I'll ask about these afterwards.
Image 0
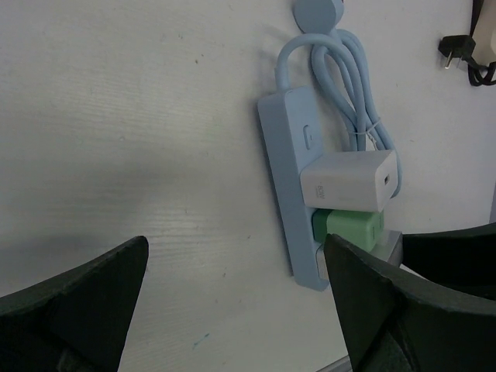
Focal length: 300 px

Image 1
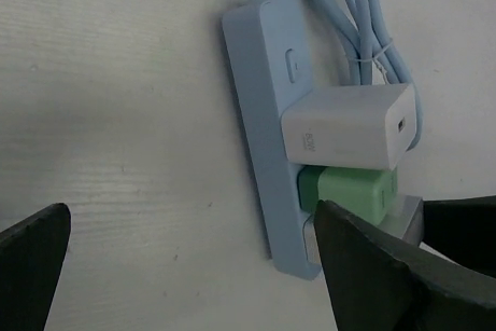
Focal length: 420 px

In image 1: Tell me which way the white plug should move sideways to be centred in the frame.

left

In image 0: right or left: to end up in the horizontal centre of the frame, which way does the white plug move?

left

